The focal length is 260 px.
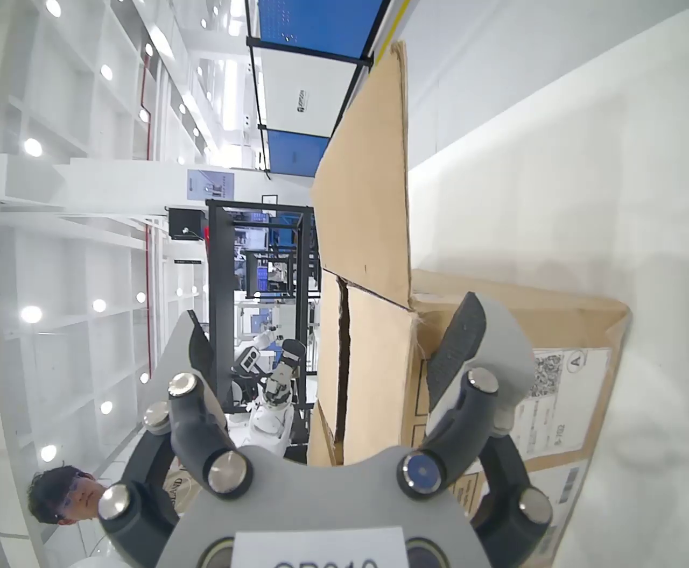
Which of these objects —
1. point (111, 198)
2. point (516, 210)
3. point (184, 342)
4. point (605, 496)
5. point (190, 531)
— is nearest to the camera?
point (190, 531)

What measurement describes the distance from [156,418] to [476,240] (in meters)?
0.316

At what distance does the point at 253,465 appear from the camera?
0.206ft

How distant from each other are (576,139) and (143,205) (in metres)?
4.272

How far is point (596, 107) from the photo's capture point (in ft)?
0.537

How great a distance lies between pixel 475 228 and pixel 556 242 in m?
0.099

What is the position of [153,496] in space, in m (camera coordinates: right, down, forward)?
(-0.049, 0.058, 0.066)

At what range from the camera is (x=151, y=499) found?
0.215 feet

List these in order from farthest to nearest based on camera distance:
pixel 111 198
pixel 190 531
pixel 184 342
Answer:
pixel 111 198 > pixel 184 342 > pixel 190 531

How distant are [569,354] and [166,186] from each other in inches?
164.36

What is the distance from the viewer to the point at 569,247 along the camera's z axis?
7.47 inches

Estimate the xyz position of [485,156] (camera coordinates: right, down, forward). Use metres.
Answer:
(0.163, -0.137, 0.277)

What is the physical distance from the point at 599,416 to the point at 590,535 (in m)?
0.089

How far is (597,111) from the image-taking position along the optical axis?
0.535 ft

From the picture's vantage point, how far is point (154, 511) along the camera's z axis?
0.209 feet

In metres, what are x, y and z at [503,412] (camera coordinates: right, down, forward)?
(0.050, 0.040, 0.077)

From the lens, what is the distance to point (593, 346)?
153 mm

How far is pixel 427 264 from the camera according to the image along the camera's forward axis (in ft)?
1.322

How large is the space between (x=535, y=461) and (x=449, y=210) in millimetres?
280

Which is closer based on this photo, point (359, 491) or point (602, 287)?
point (359, 491)

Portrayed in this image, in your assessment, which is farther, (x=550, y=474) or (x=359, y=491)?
(x=550, y=474)

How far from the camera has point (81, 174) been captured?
317.7cm

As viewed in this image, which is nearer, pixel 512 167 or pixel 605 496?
pixel 605 496
